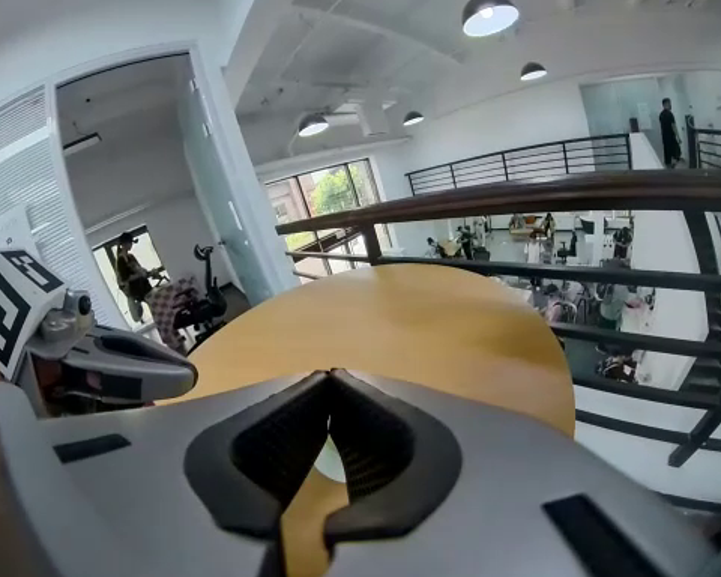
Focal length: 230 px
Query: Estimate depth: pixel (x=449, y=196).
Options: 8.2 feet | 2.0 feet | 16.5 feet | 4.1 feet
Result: 2.0 feet
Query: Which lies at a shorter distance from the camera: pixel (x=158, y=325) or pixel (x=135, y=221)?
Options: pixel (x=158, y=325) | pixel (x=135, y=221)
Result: pixel (x=158, y=325)
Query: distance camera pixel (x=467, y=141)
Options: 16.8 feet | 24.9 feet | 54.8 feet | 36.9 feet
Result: 16.8 feet
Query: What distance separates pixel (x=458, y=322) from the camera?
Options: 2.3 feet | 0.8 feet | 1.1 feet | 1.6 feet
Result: 1.6 feet
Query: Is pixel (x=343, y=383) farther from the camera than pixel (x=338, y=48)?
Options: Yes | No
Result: No
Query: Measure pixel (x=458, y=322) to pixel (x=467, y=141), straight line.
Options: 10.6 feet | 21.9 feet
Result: 21.9 feet
